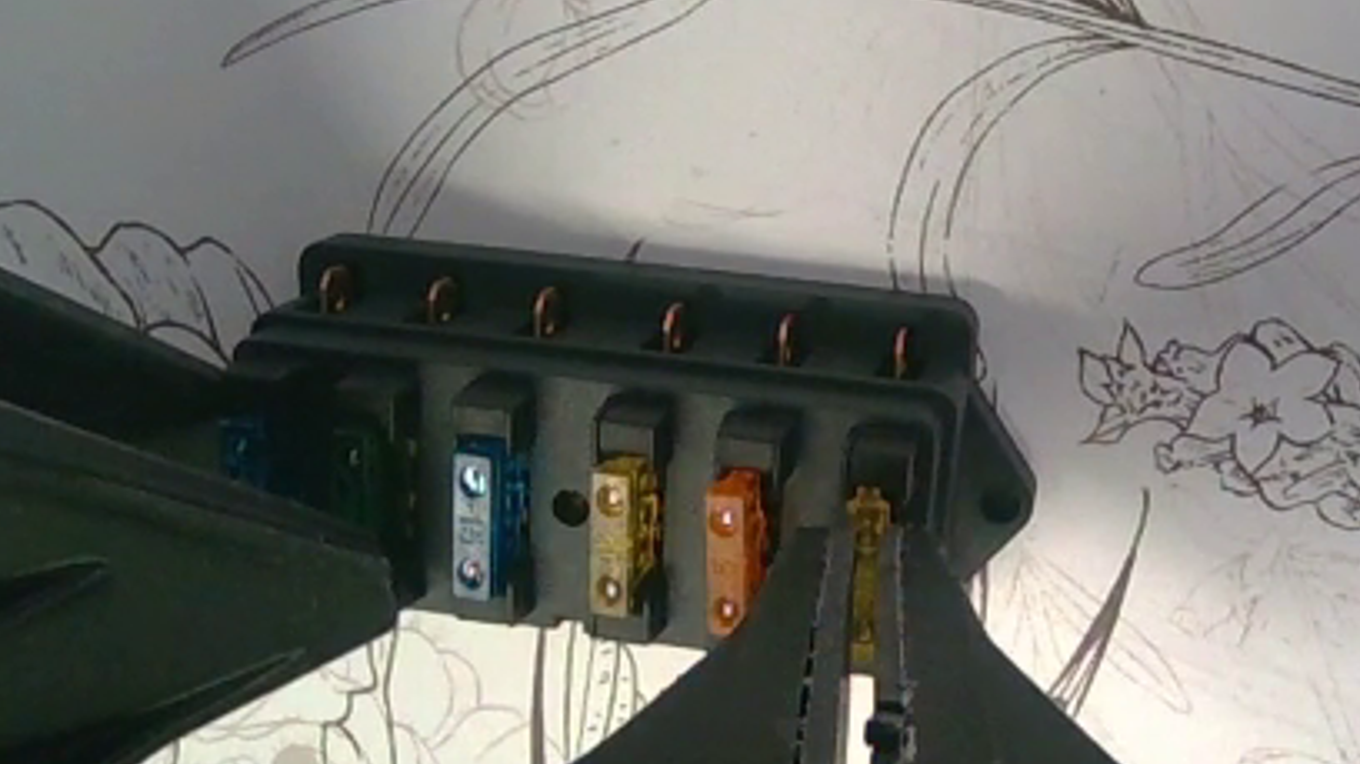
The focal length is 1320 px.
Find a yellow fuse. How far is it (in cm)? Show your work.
Location: (625, 492)
Opposite edges: (625, 458), (625, 615)
Size in pixels = 615 − 458 = 157 px
True size ≈ 1.9 cm
Depth = focal length × true size / size in pixels = 1320 × 1.9 / 157 = 16.0 cm
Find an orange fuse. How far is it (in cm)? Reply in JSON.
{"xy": [738, 528], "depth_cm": 15.4}
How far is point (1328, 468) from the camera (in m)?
0.178
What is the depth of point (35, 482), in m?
0.123
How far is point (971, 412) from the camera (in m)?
0.171
